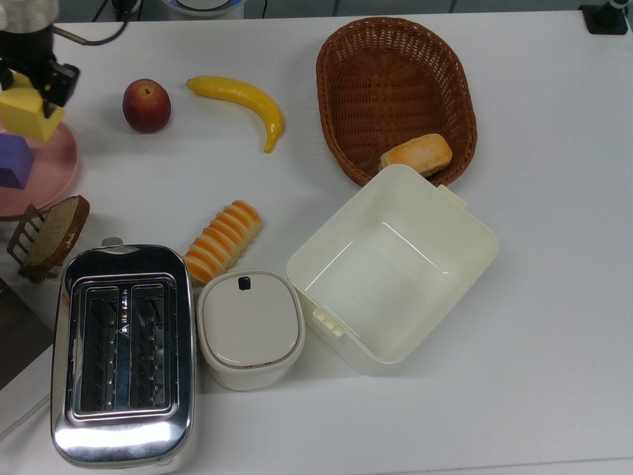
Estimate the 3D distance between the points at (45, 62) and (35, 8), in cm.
10.0
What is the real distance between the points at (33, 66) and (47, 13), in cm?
10.0
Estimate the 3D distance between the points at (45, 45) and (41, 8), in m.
0.068
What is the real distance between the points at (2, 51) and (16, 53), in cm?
1.7
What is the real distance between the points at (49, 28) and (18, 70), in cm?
9.1
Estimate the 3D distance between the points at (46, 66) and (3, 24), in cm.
9.5
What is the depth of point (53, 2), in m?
0.636
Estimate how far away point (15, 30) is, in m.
0.634
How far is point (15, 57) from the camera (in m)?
0.679
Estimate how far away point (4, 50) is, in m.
0.672
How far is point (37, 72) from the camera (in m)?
0.728
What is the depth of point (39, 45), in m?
0.678
